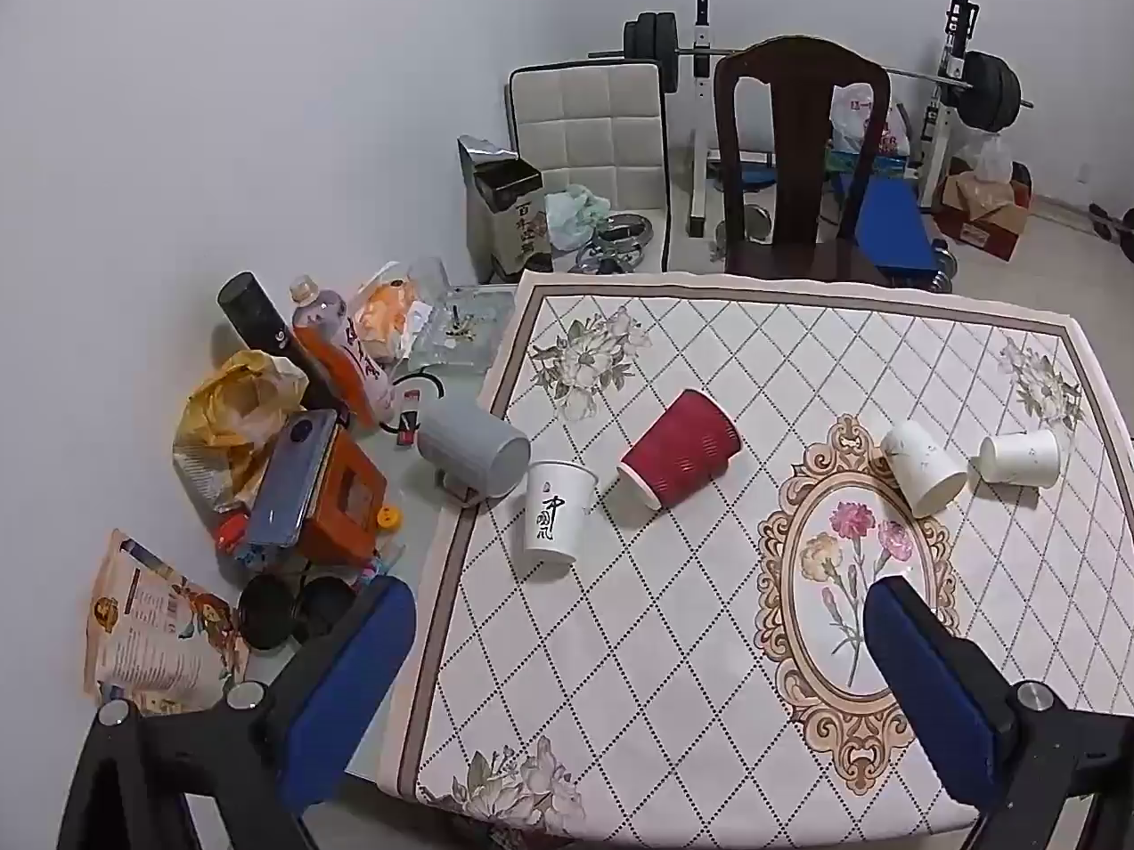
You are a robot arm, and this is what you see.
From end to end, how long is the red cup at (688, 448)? approximately 11.9 centimetres
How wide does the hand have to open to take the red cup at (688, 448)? approximately 8.5 centimetres
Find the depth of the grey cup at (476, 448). approximately 54.6 centimetres
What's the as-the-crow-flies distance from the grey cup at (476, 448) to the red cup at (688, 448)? approximately 21.6 centimetres
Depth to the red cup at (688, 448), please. approximately 54.0 centimetres
